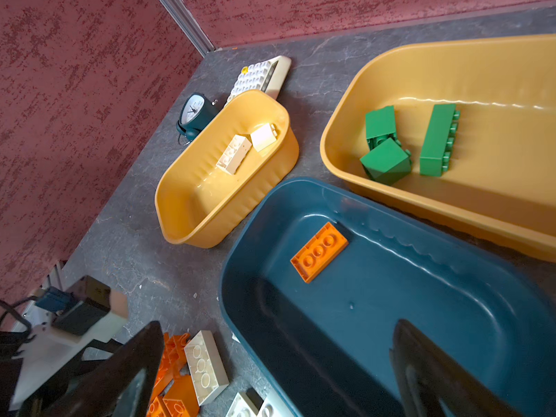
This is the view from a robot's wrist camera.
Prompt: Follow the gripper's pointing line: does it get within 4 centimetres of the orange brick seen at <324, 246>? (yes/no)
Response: no

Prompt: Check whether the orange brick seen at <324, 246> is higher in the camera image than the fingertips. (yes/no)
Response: yes

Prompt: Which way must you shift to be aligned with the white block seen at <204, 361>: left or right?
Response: left

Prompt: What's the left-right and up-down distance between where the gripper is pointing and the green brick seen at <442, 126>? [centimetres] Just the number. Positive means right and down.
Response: (16.9, -4.9)

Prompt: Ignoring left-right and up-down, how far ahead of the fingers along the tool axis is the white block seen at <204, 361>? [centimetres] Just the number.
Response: 10.7

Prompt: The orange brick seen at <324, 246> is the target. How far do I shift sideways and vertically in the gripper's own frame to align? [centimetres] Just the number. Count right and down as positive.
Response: (5.8, 7.3)

